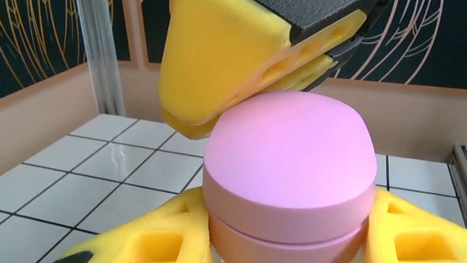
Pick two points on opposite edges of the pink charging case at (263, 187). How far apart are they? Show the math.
Actual span ≈ 3.5 cm
Endpoints: (202, 184), (373, 195)
Span in the image = √((373 - 202)² + (195 - 184)²) = 171 px
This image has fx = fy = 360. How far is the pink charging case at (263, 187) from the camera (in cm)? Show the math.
Depth = focal length × actual span / span in the image = 360 × 3.5 / 171 = 7.4 cm
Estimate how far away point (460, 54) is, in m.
0.621
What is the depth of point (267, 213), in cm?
6.6
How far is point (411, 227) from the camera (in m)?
0.069
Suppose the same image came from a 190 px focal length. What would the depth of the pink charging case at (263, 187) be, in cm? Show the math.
Depth = focal length × actual span / span in the image = 190 × 3.5 / 171 = 3.9 cm
